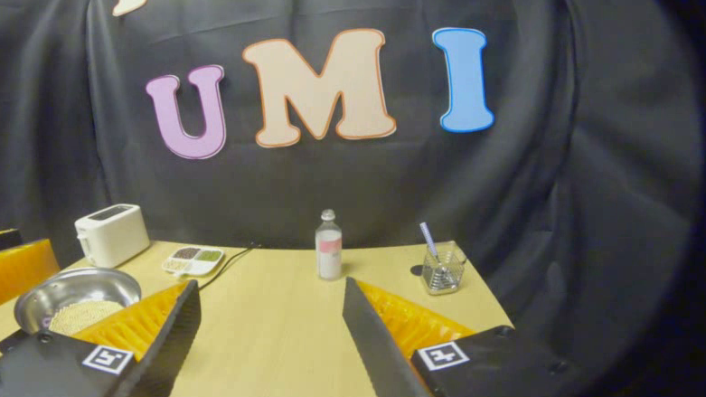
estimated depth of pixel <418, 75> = 72.6 centimeters
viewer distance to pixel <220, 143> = 76.8 centimeters
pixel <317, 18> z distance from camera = 66.1 centimeters
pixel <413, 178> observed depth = 82.9 centimeters
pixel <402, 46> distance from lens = 69.7 centimeters
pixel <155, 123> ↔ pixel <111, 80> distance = 28.8 centimeters
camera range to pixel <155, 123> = 73.8 centimeters
